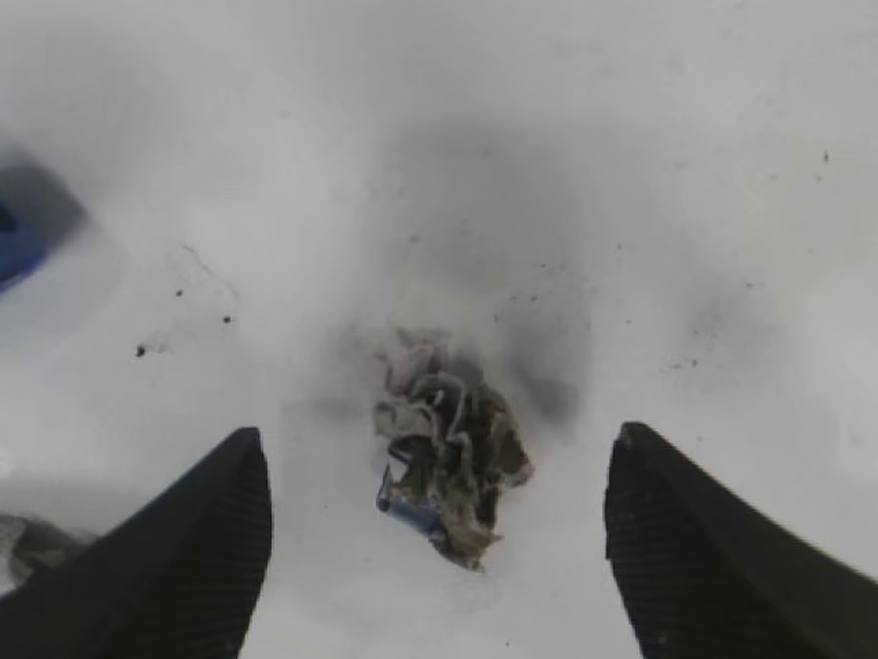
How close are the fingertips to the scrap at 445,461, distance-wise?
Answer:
4 mm.
